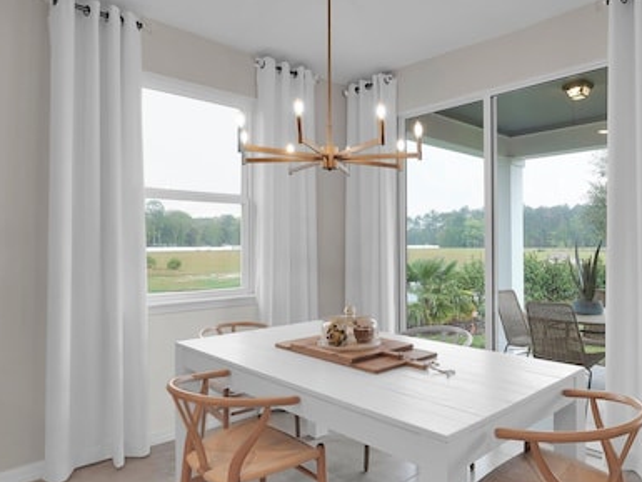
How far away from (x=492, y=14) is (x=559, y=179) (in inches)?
45.4

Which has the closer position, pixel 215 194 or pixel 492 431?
pixel 492 431

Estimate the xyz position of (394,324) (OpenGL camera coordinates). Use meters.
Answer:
(0.62, -0.69, -4.01)

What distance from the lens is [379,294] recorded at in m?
4.04

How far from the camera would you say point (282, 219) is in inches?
150

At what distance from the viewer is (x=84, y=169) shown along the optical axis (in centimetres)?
302

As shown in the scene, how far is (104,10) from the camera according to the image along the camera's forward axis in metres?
3.07

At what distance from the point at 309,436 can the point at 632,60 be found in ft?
9.76

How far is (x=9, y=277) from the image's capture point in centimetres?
285

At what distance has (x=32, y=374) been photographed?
9.57 ft

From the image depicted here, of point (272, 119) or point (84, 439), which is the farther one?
point (272, 119)

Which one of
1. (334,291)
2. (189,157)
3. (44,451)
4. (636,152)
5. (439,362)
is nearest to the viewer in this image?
(439,362)

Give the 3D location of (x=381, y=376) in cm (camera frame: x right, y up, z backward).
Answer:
(24, -52, -186)

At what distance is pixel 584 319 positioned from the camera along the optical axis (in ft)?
9.57

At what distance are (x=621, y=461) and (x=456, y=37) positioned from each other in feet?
9.64

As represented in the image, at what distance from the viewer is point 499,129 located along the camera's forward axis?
3.46 m

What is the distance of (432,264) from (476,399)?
8.16 ft

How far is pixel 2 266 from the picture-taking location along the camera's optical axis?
2.83m

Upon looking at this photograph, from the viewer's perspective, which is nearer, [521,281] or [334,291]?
[521,281]

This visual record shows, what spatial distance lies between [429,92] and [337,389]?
2814 mm

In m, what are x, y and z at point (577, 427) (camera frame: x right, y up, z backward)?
(0.97, -0.71, -1.73)

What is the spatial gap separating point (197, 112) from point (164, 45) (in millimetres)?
478

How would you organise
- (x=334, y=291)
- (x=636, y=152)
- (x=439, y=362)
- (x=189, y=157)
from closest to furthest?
(x=439, y=362) < (x=636, y=152) < (x=189, y=157) < (x=334, y=291)
